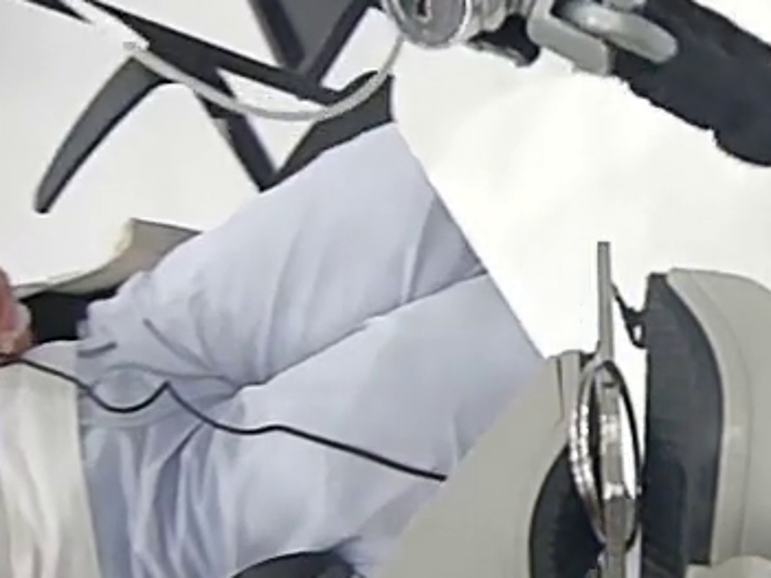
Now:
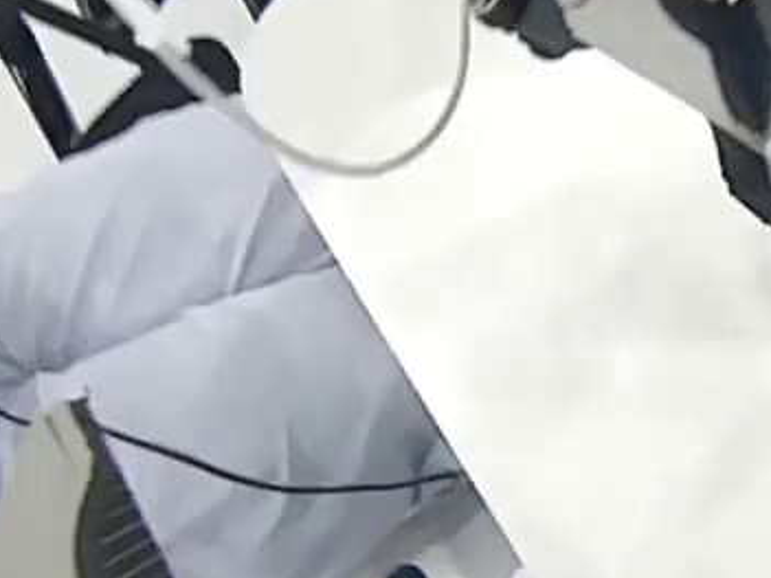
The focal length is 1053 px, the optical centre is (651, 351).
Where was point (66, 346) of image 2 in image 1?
[268, 360]
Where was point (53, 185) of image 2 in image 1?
[250, 218]
